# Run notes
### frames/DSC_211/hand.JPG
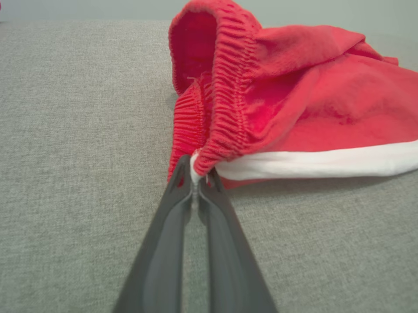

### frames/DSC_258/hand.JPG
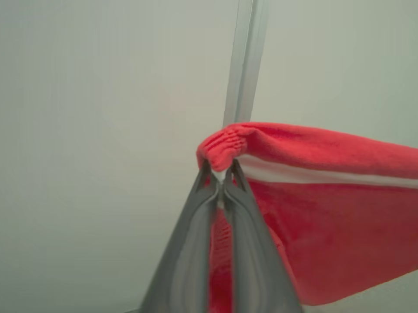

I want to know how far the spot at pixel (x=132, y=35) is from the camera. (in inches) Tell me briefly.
The spot at pixel (x=132, y=35) sits about 14.7 inches away.
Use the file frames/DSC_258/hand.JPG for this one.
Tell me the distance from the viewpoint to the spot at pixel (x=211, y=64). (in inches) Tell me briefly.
Its depth is about 17.3 inches.
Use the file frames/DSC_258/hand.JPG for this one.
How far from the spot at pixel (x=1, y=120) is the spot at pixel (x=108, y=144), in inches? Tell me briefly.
That's roughly 6.9 inches.
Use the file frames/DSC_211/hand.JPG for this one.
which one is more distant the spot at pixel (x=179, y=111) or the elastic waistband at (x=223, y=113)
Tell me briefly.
The farther one is the spot at pixel (x=179, y=111).
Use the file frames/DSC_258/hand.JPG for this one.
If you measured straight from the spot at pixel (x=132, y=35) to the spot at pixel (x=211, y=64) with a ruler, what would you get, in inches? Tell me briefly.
That's roughly 6.2 inches.
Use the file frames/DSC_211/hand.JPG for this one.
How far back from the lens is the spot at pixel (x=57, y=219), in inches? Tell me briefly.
I'd say 4.2 inches.
